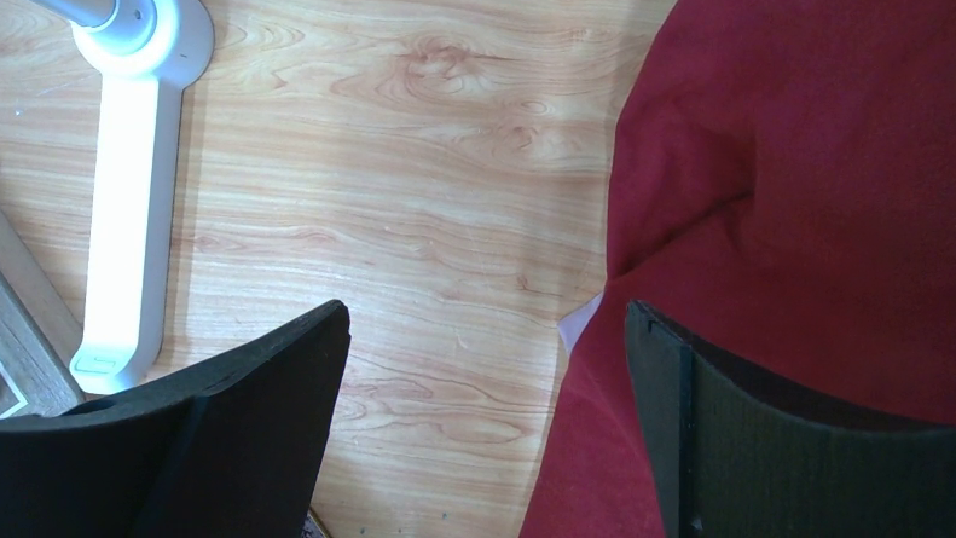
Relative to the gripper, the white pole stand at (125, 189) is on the left.
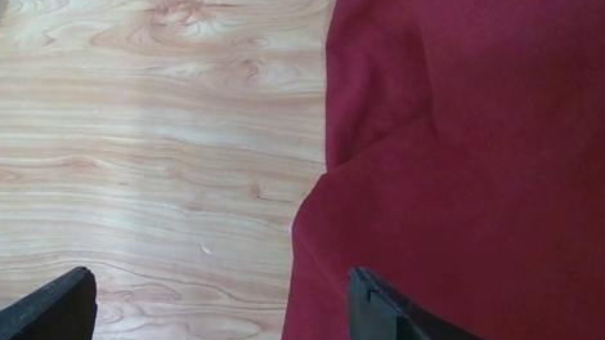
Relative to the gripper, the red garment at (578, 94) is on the right.
